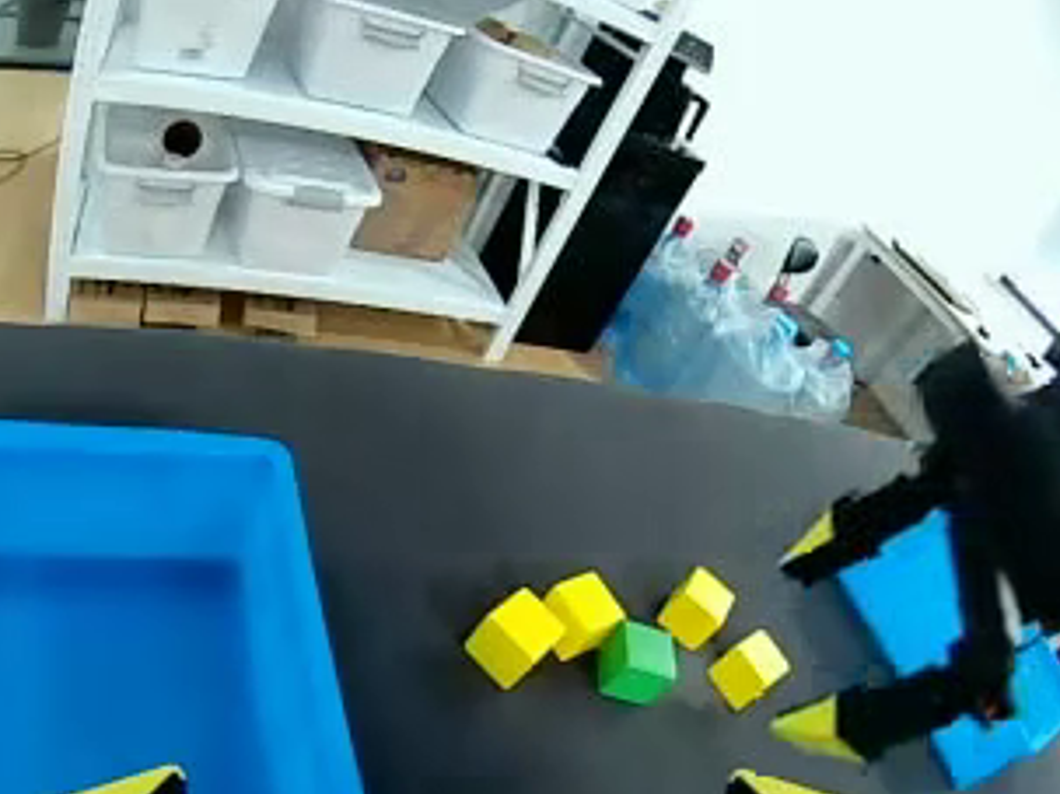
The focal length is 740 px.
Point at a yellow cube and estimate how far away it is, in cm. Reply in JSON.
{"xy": [526, 627], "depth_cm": 33.5}
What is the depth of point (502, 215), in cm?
188.4
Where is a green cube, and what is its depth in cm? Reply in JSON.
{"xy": [641, 655], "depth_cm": 35.6}
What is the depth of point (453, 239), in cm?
175.3
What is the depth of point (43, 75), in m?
2.056
